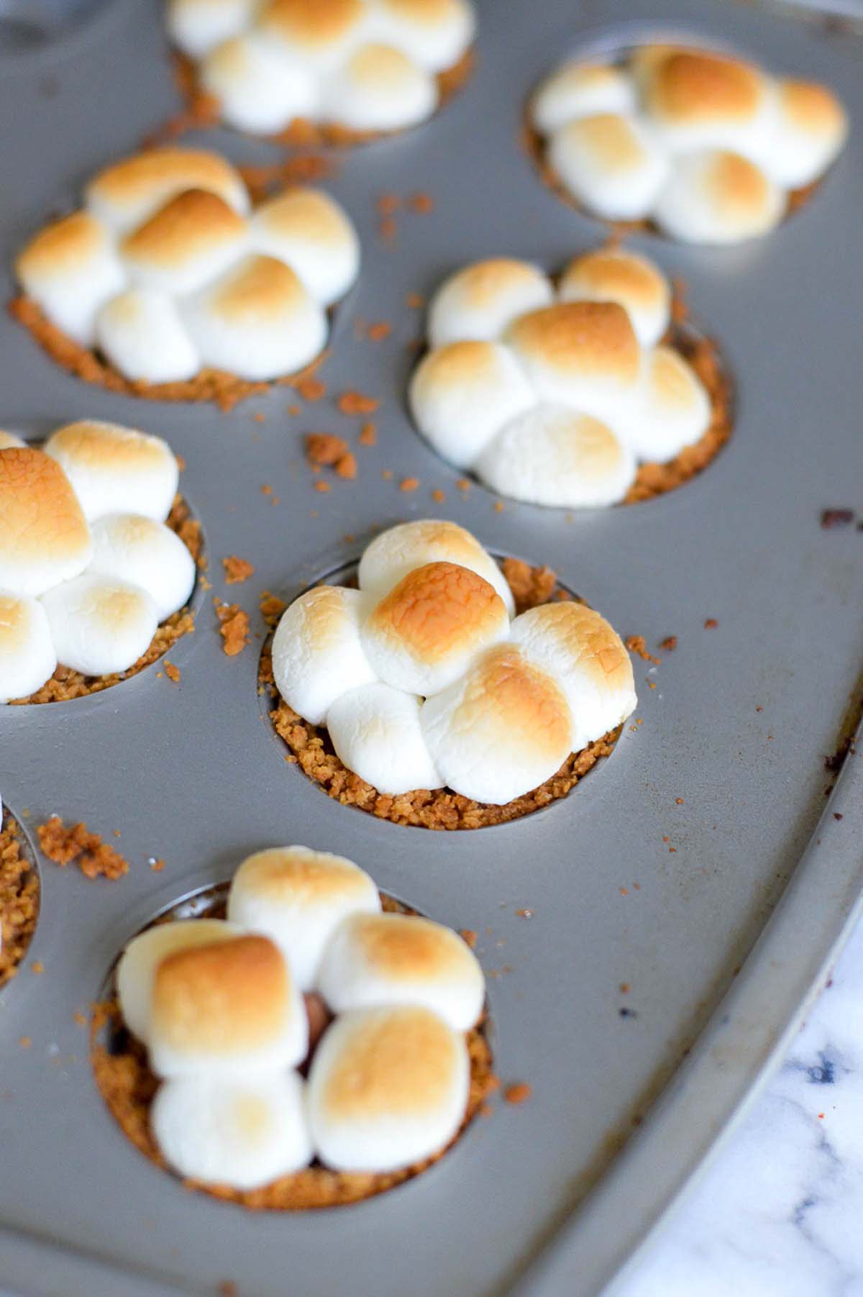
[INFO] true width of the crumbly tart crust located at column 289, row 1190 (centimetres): 4.3
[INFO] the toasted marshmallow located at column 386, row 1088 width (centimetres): 1.9
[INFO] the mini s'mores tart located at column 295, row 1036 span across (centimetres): 4.7
